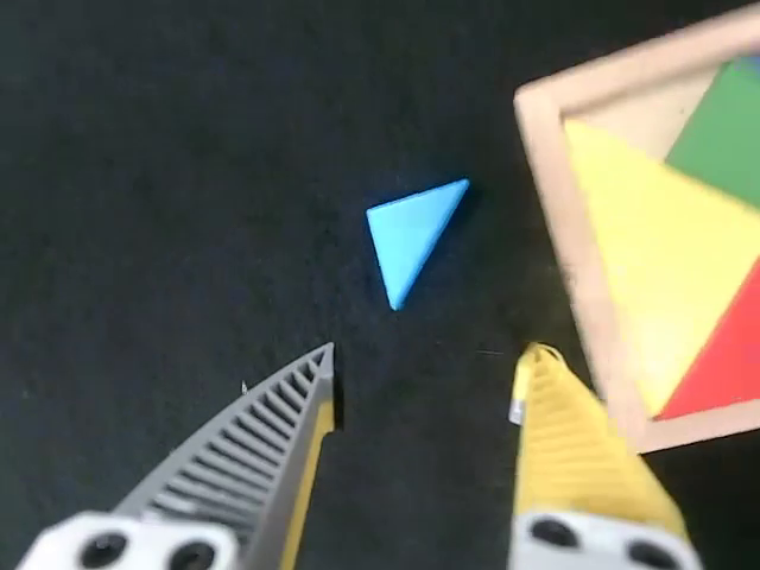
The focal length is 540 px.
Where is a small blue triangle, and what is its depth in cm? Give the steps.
Location: (412, 238)
Edge pixels: (368, 209), (435, 247)
Apparent size = sqrt((435 - 368)^2 + (247 - 209)^2) = 77 px
True size: about 2.4 cm
Depth = focal length * true size / apparent size = 540 * 2.4 / 77 = 16.8 cm
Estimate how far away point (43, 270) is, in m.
0.201
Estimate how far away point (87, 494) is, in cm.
21.3
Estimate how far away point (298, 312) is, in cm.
18.5
